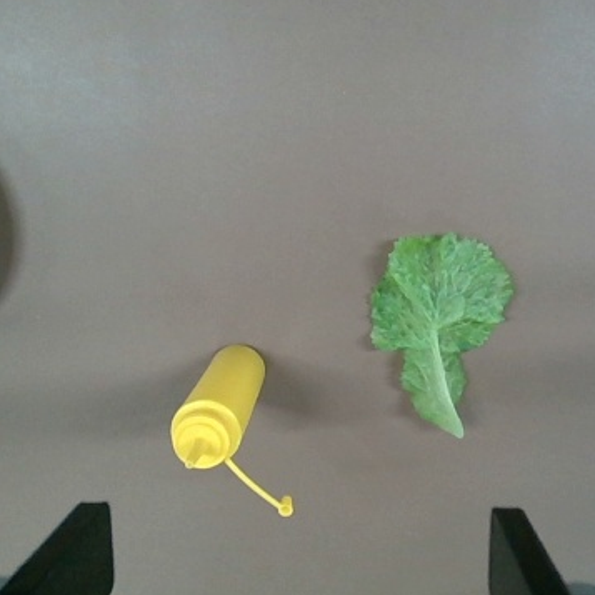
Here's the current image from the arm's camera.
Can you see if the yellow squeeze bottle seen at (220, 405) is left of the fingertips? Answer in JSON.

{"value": true}

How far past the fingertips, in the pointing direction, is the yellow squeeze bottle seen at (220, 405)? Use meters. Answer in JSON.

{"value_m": 0.266}

